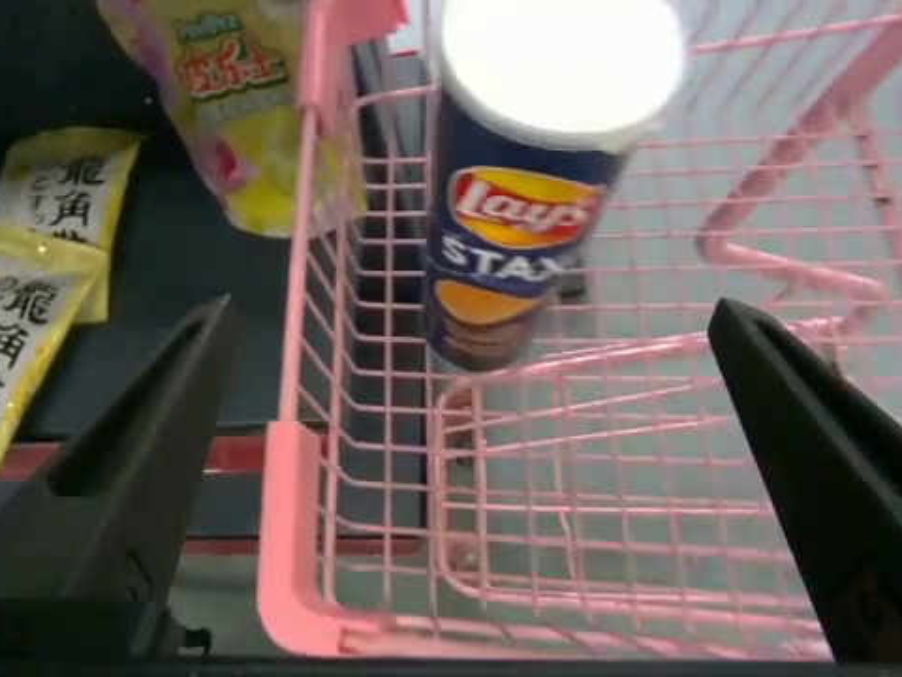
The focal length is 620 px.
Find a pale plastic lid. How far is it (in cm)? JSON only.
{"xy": [562, 66], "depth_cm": 16.3}
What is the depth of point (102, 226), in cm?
52.2
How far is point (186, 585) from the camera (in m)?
0.894
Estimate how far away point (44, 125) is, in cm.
56.9
